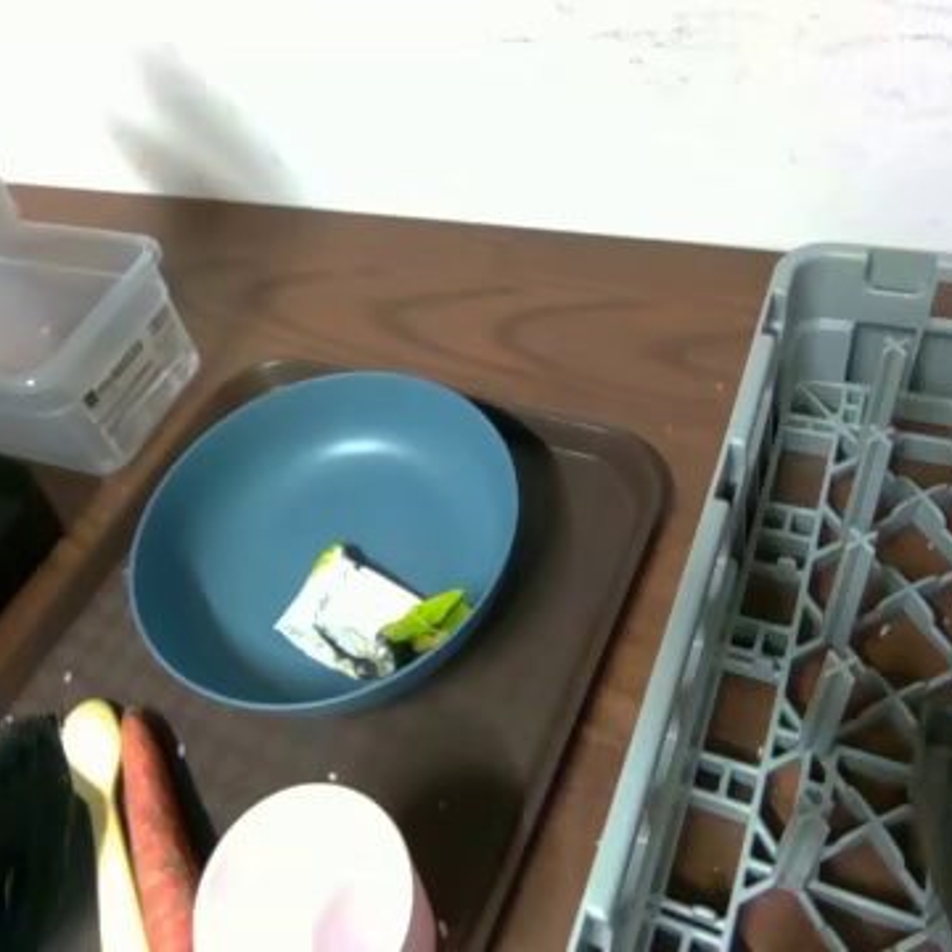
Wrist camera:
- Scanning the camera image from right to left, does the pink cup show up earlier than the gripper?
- No.
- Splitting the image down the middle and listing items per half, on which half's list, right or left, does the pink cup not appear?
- Right.
